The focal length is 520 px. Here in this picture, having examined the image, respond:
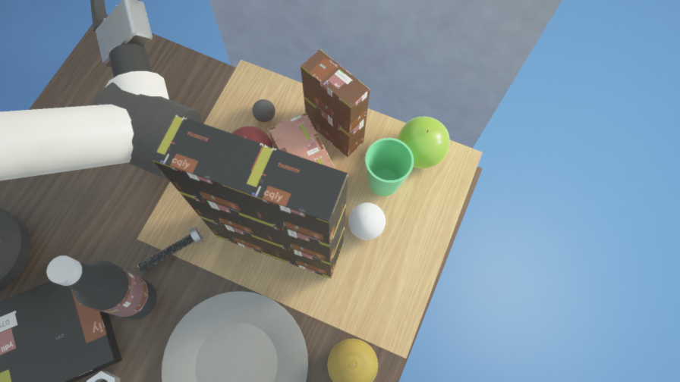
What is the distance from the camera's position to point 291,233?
61.0 centimetres

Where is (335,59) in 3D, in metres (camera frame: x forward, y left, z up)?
(1.315, 0.010, 0.331)

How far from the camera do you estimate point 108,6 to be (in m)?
2.106

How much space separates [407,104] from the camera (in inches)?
53.64

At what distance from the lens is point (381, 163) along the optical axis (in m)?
0.836

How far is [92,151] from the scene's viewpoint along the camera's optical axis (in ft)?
2.116

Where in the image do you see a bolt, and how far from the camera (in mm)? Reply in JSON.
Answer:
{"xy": [172, 248], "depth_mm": 789}

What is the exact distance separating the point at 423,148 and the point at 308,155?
174 millimetres

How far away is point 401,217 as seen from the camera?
83.0 centimetres

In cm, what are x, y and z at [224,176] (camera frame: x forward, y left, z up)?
(52.1, 11.5, 1.5)

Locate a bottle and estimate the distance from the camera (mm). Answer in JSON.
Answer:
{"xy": [105, 286], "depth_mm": 629}

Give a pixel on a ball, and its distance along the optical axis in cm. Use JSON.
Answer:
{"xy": [263, 111], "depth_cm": 85.1}

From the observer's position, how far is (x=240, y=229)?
2.267 feet

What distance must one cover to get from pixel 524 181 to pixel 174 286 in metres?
1.425

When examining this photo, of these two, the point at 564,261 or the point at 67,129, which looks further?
the point at 564,261

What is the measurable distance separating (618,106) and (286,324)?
1.737 metres

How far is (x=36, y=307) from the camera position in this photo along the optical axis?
74.8 cm

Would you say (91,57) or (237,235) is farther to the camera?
(91,57)

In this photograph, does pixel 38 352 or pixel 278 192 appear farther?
pixel 38 352

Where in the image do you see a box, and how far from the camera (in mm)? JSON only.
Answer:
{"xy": [258, 194], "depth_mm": 515}

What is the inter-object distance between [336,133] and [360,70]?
0.540 metres
